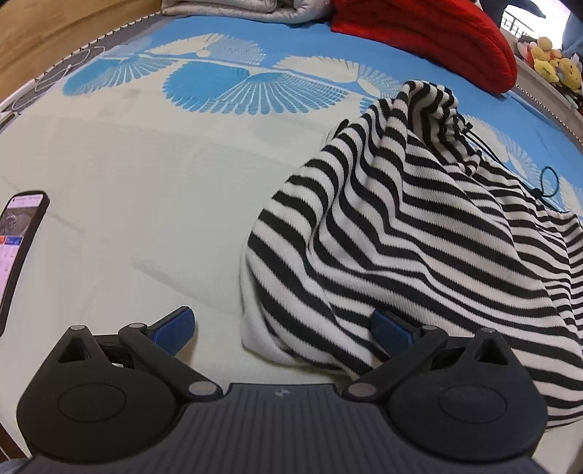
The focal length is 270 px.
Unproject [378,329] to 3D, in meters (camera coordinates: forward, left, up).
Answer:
(0.125, -0.047, -0.042)

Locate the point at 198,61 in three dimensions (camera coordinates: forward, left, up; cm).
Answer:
(37.8, 15.0, 31.9)

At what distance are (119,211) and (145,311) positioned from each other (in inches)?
3.86

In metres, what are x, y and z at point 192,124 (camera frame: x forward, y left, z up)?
(0.276, 0.104, 0.137)

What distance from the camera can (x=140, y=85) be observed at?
329mm

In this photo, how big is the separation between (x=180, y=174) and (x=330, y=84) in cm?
27.4

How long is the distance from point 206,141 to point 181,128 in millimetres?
42

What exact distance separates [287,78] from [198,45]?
0.256 m

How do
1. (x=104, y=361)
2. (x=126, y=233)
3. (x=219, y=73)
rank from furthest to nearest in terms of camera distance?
(x=219, y=73) > (x=126, y=233) > (x=104, y=361)

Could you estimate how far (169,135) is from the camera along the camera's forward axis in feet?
0.865

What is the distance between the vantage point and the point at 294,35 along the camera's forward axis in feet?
1.656

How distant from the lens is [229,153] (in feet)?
0.828

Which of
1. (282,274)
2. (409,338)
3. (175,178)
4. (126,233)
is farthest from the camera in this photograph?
(175,178)

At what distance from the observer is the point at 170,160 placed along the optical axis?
9.57 inches

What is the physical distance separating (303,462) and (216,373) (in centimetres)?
13.0

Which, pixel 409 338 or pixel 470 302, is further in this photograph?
pixel 470 302

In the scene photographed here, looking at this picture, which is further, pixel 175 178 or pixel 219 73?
pixel 219 73

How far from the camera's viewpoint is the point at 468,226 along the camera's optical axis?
0.511 ft

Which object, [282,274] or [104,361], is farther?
[282,274]

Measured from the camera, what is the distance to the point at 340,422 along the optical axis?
0.048m

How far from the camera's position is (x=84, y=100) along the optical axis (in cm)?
30.8

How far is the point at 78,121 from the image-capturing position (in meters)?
0.277

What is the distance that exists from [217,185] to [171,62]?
34.7 cm
